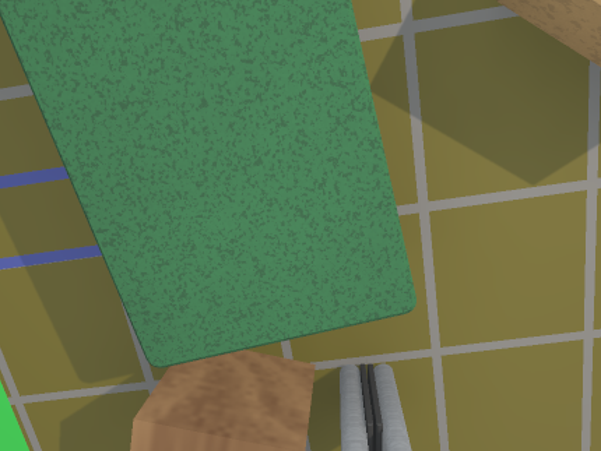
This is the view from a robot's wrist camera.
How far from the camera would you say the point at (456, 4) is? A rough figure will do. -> 12 cm
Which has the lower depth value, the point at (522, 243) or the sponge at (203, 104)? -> the sponge at (203, 104)
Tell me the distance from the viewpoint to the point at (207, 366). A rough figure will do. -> 13 cm
